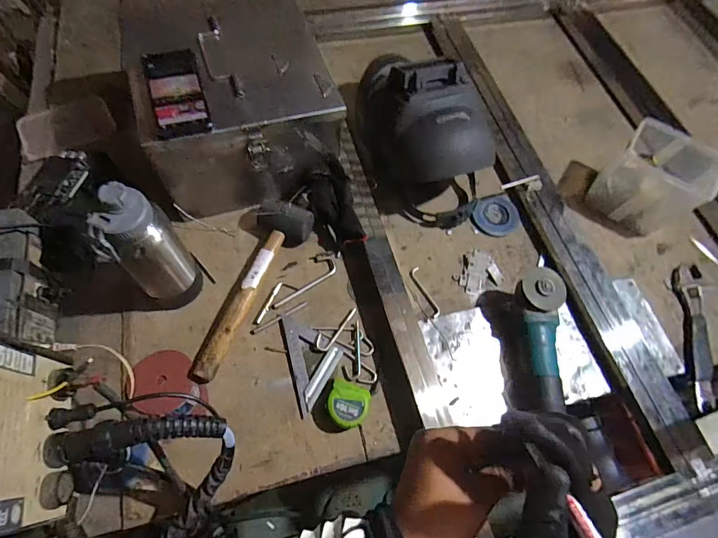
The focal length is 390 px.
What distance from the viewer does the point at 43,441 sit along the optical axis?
0.379m

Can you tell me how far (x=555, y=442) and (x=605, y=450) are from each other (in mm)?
1386

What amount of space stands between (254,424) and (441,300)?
14.83 inches

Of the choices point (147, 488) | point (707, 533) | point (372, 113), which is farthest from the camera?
point (707, 533)

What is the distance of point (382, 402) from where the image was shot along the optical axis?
2.093 ft

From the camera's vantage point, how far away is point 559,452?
27.1 cm

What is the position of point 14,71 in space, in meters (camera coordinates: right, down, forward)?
(-0.957, -0.551, 1.093)

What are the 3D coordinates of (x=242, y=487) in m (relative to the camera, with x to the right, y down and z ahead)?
(-0.169, 0.317, 0.569)

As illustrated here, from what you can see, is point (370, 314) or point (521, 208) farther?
point (521, 208)

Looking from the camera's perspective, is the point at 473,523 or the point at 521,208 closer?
the point at 473,523

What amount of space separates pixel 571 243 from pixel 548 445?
0.567 m

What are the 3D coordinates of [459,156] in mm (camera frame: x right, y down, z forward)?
(182, -203, 710)

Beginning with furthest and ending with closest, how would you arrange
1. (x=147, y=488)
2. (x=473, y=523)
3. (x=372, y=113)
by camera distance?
(x=372, y=113) > (x=147, y=488) > (x=473, y=523)

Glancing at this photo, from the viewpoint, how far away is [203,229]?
728 millimetres

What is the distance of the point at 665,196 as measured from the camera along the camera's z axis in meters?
0.702

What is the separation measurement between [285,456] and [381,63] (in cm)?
74.3

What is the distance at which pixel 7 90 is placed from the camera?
106.4 centimetres

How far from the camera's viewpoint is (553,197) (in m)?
0.784

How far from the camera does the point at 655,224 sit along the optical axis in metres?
0.749

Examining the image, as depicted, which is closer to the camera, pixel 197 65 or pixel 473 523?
pixel 473 523

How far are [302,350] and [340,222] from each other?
0.237 meters

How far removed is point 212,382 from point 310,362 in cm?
15.7

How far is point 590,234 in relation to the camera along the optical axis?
0.771 meters
